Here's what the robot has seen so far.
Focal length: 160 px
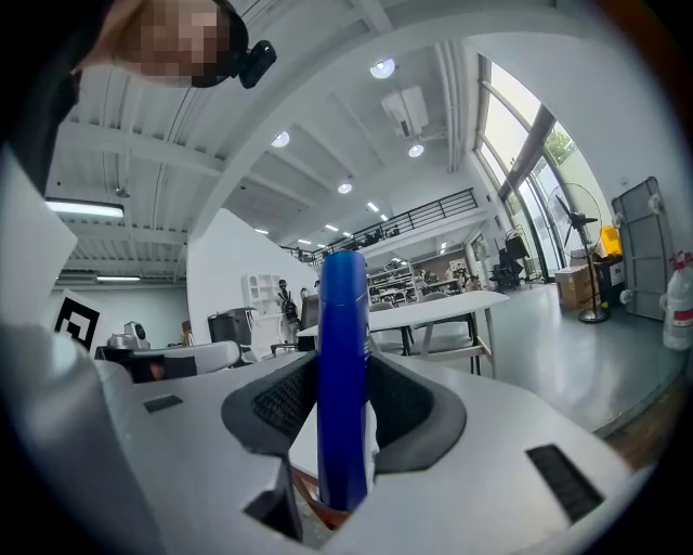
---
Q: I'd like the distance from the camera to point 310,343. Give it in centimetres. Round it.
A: The camera is 106 cm from point 310,343.
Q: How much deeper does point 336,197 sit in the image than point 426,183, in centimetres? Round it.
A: About 153 cm further away.
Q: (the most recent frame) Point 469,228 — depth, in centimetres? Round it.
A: I'd say 485 cm.
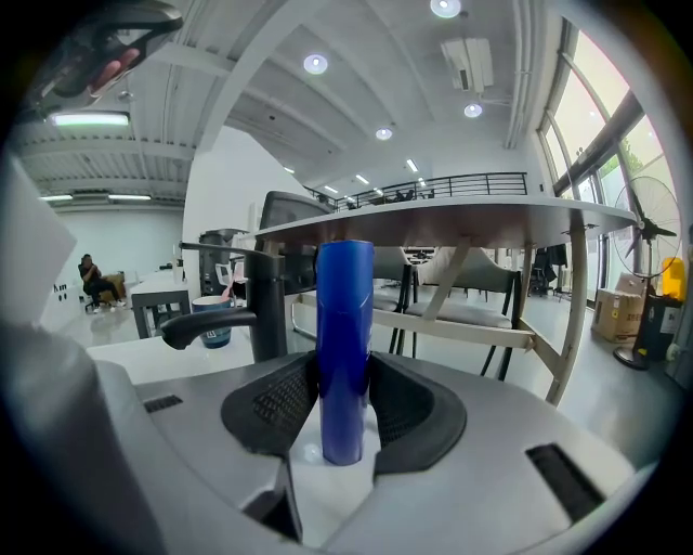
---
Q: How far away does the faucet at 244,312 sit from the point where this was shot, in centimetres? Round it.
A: It's about 14 cm away.
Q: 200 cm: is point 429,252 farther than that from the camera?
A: yes
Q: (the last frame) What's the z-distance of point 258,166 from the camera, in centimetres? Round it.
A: 313 cm, roughly.
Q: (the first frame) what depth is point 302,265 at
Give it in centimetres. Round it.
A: Roughly 535 cm from the viewpoint.
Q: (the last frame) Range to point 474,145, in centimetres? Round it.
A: It's 349 cm away.
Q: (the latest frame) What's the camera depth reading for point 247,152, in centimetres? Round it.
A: I'd estimate 286 cm.
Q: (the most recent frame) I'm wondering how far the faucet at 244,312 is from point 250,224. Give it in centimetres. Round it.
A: The distance is about 372 cm.
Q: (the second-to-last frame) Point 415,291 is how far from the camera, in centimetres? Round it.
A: Looks like 544 cm.
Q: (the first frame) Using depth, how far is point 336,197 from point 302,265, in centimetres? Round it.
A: They're about 350 cm apart.
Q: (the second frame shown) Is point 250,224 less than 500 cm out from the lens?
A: yes
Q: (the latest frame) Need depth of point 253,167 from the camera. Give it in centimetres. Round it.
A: It's 305 cm away.
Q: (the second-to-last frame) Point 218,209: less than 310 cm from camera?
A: yes
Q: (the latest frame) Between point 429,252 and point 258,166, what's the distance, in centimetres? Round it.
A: 538 cm or so.
